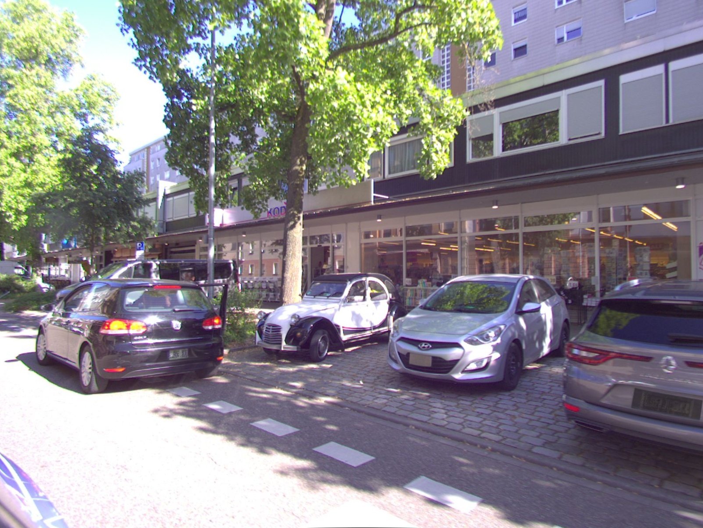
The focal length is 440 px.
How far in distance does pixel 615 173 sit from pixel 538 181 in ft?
5.74

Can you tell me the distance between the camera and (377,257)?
19686mm

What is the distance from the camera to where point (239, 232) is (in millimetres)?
21748

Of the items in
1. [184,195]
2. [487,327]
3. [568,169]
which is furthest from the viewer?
[184,195]

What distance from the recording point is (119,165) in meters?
21.3

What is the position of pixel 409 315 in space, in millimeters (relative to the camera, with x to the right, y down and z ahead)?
(904, 769, 6718)

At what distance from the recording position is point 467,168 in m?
14.6

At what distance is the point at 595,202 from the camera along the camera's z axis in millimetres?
11847

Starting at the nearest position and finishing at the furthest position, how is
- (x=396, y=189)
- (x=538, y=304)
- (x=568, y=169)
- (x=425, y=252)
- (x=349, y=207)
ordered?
(x=538, y=304) → (x=568, y=169) → (x=349, y=207) → (x=396, y=189) → (x=425, y=252)

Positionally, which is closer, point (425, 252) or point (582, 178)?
point (582, 178)

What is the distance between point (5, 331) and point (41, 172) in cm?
1655

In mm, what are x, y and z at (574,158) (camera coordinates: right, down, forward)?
(6386, -2922, 12293)

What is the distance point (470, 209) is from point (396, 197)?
10.7 ft

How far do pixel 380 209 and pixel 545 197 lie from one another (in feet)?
16.7

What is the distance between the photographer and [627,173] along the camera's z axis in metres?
9.61

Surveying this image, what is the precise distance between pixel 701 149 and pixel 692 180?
0.77 metres

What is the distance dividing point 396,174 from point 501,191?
5.95 metres

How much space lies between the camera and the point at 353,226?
18.2 m

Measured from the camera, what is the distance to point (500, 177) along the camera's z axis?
1379 centimetres

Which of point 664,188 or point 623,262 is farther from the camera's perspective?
point 623,262

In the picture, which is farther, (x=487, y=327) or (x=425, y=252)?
(x=425, y=252)

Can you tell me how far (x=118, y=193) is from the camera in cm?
2040

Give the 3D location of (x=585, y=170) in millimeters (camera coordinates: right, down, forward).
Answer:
(6546, -2534, 12056)
